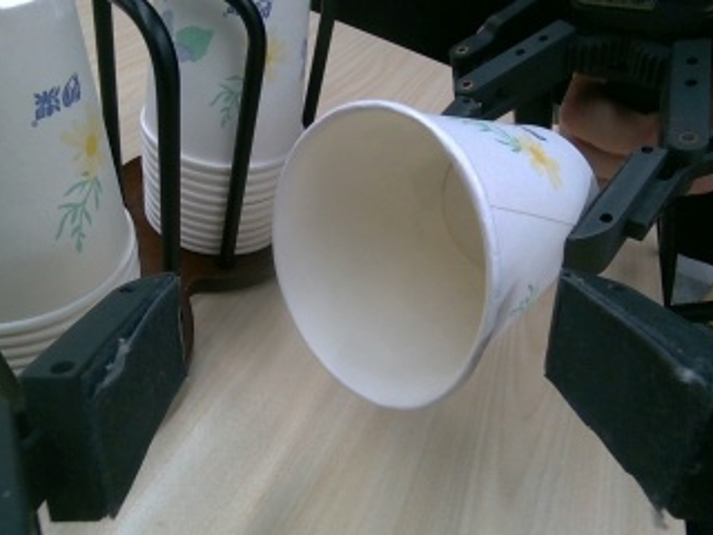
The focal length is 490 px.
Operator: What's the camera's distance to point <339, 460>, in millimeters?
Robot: 185 millimetres
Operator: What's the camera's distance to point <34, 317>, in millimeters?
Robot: 127 millimetres
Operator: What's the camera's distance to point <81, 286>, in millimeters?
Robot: 134 millimetres
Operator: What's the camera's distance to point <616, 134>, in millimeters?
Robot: 204 millimetres
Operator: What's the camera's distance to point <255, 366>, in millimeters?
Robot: 203 millimetres
